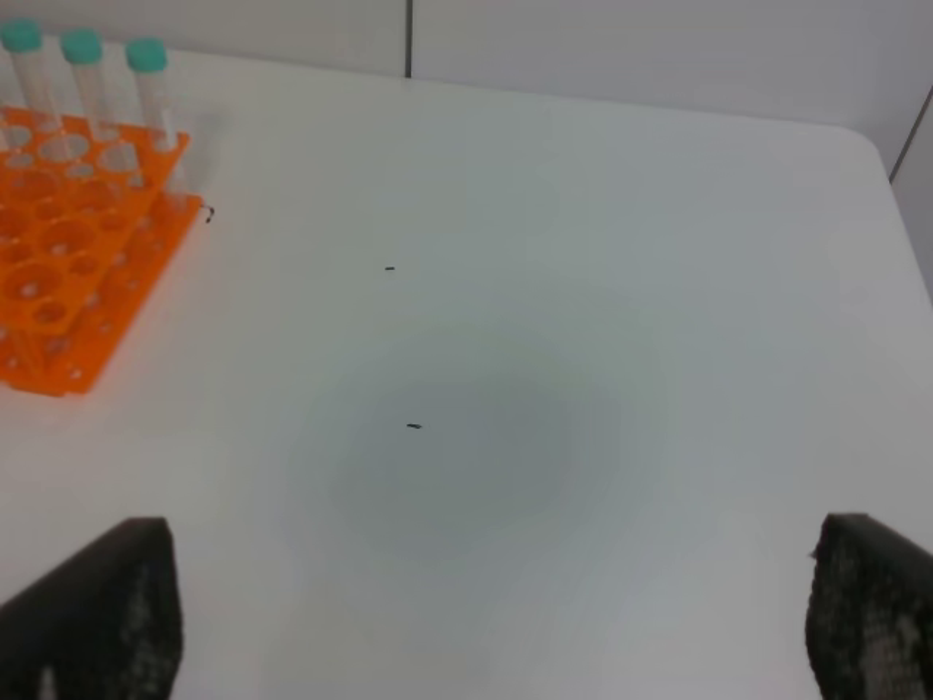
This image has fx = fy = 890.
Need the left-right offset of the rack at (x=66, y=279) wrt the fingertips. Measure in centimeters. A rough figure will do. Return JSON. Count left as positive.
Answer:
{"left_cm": 19}
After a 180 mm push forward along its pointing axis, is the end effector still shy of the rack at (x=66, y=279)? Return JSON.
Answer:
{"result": true}
